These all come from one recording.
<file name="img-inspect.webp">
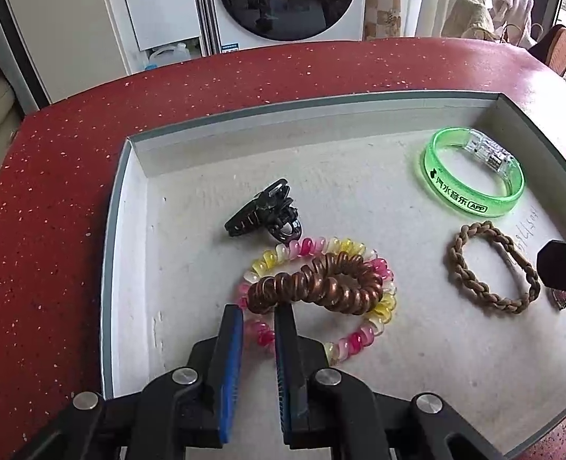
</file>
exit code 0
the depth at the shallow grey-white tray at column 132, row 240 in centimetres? It's 15.8 centimetres away.
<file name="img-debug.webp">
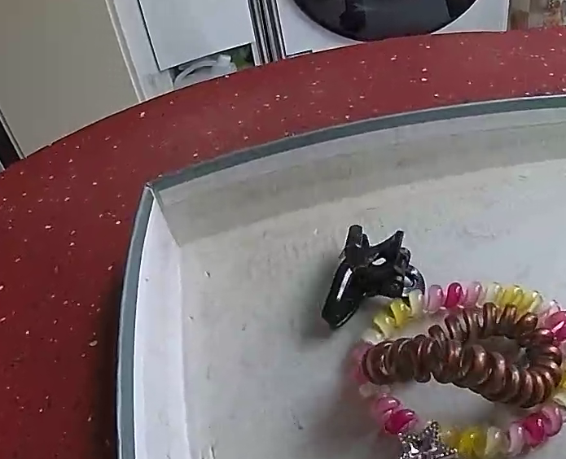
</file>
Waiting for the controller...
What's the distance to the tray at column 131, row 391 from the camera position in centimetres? Roughly 13.2 centimetres.
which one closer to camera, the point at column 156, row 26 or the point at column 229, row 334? It's the point at column 229, row 334.
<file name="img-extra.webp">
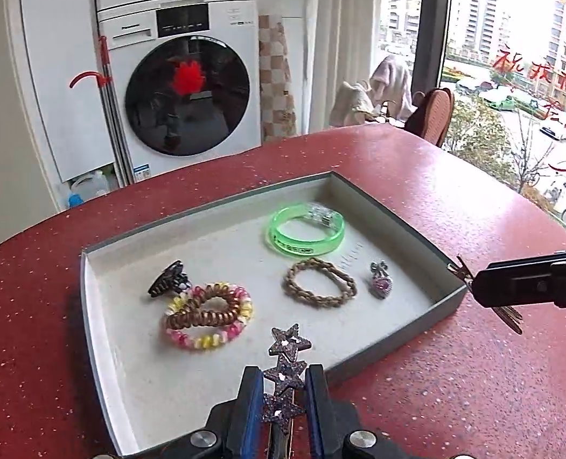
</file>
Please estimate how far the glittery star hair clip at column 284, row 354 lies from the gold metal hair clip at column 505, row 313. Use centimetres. Around 12.1 centimetres.
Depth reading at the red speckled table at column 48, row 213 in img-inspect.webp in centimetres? It's 19.4 centimetres away.
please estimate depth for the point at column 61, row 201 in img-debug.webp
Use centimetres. Maybe 29.5 centimetres.
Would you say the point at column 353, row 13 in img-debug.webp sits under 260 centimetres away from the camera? yes
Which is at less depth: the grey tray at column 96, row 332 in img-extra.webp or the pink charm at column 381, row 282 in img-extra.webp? The grey tray, by the look of it.
